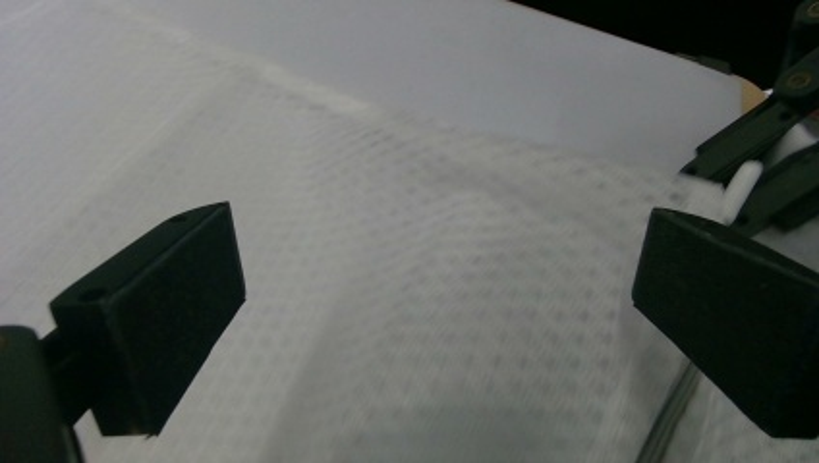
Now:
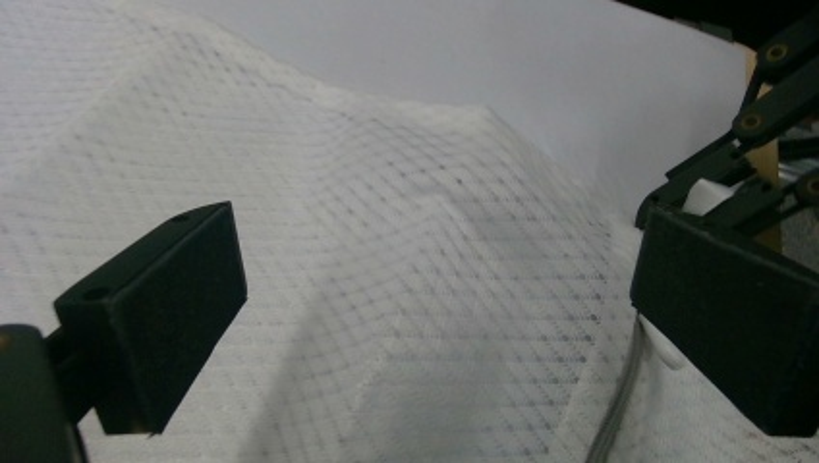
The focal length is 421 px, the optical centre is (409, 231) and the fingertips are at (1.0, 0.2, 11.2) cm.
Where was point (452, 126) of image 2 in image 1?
[462, 136]
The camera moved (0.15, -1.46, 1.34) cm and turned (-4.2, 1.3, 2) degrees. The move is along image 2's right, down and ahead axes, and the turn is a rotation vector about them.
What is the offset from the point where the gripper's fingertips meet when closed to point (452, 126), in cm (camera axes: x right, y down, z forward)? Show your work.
In image 1: (462, 136)
Lens distortion: small
Corrected for the turn = (462, 136) rotated by (4.2, -1.3, -2) degrees = (449, 102)
Parallax in y = 102 - 126 = -24 px
Pixels from centre = 102 - 231 = -129 px
Depth = (focal length * move down - pixels from centre * move ahead) / parallax = (421 * (-1.46) - (-129) * 1.34) / (-24) = (-614.66 - (-172.86)) / (-24) = -441.8 / (-24) = 18.4 cm
Right of the camera = (x - centre x) * depth / focal length = (452 - 409) * 18.4 / 421 = 1.9 cm
Down from the camera = (y - centre y) * depth / focal length = (126 - 231) * 18.4 / 421 = -4.6 cm
Offset = (right, down, depth) - fingertips = (1.9, -4.6, 18.4) - (1.0, 0.2, 11.2) = (0.9, -4.8, 7.2) cm
Is that point where the fingertips would close? no
